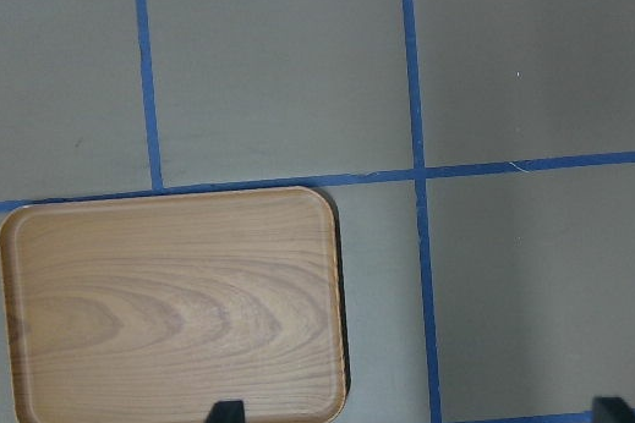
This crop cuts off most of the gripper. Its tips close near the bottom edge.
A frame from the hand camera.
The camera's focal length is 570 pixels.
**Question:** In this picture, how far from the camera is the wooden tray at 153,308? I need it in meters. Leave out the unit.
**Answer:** 0.532

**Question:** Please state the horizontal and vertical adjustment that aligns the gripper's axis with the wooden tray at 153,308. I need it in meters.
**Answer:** left: 0.218, then down: 0.077

